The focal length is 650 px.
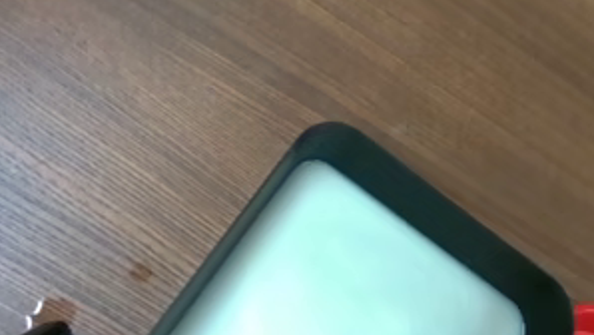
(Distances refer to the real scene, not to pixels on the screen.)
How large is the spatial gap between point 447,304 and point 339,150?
108mm

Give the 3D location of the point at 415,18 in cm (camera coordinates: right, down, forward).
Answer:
(8.3, -10.4, 44.1)

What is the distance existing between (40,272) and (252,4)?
19.3 centimetres

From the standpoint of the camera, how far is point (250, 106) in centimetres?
38.4

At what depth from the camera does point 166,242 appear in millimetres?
345

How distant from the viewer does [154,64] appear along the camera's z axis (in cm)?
37.7

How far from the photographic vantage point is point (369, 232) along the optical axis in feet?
1.218

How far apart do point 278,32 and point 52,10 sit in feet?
0.408

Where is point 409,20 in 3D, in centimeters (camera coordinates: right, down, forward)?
(7.8, -10.2, 43.9)

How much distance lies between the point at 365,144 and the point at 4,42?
19.9 centimetres

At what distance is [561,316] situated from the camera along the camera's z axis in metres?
0.379

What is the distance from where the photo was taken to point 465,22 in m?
0.452

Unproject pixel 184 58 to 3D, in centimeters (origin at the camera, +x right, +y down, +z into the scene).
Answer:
(-6.3, -6.3, 38.4)

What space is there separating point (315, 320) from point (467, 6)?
9.97 inches

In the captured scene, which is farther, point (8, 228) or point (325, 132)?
point (325, 132)

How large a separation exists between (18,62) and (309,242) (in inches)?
6.96

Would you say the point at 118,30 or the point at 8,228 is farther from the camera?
the point at 118,30

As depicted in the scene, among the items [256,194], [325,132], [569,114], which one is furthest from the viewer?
[569,114]

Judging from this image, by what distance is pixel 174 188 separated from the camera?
0.356 meters

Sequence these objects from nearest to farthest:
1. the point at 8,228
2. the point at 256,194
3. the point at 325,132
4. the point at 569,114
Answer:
the point at 8,228
the point at 256,194
the point at 325,132
the point at 569,114

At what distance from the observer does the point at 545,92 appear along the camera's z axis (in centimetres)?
45.0

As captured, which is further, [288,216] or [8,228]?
[288,216]

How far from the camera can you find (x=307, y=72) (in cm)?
40.3
